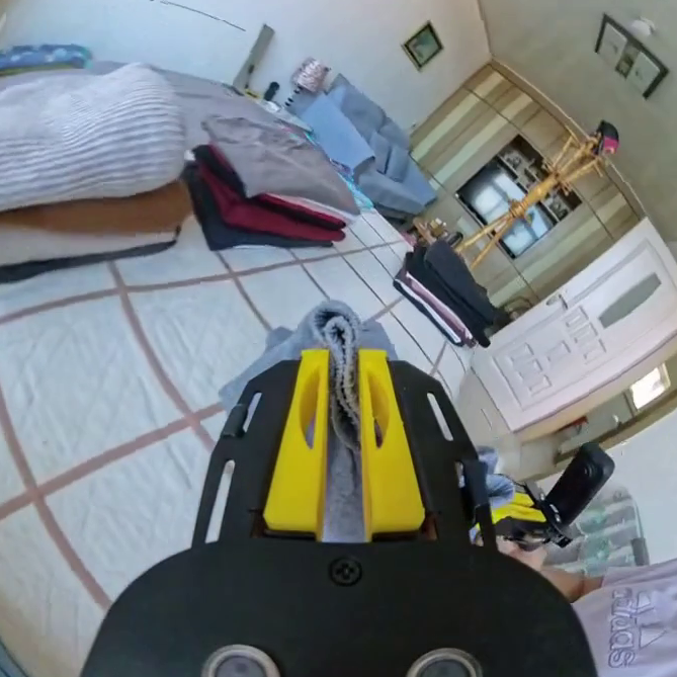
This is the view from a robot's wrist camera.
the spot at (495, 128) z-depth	340.7cm
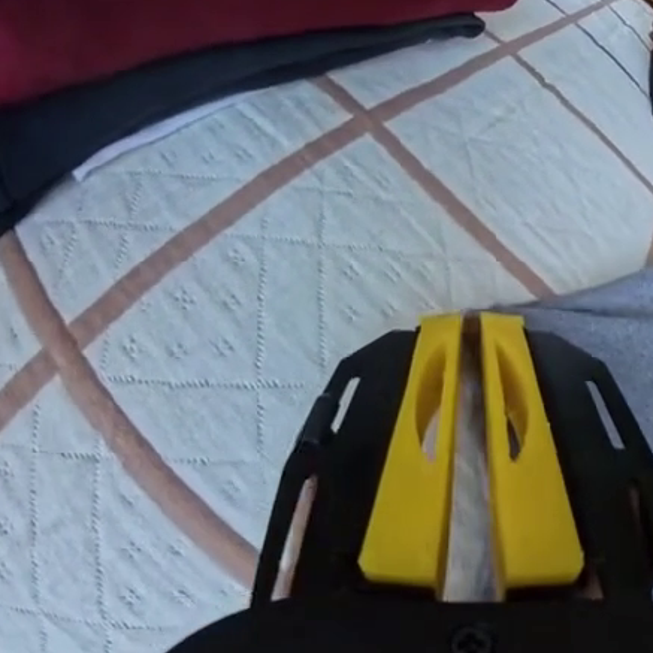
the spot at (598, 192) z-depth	27.2cm
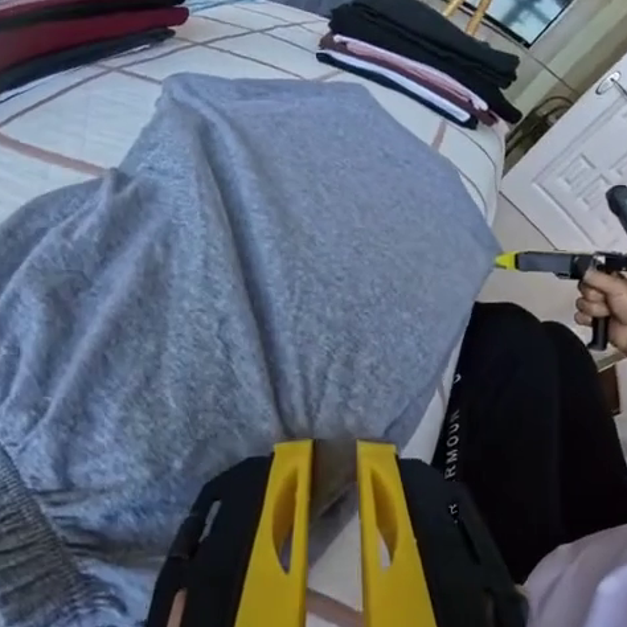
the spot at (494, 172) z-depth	72.8cm
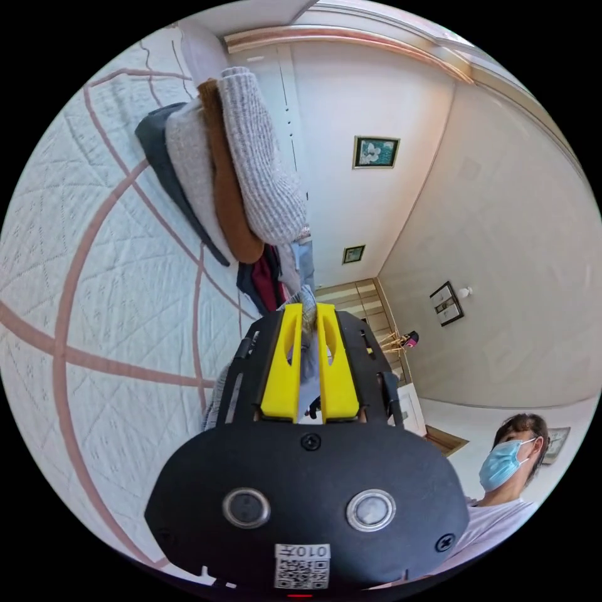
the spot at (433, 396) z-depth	328.4cm
